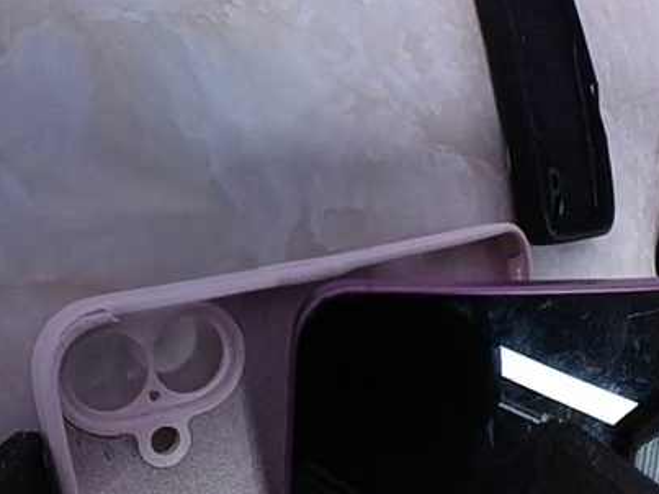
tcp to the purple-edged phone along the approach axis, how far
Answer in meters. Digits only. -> 0.020
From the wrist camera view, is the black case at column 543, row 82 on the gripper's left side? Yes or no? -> no
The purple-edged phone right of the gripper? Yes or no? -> yes
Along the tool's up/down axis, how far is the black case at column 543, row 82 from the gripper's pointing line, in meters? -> up 0.026
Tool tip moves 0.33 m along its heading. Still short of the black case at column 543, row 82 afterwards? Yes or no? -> no
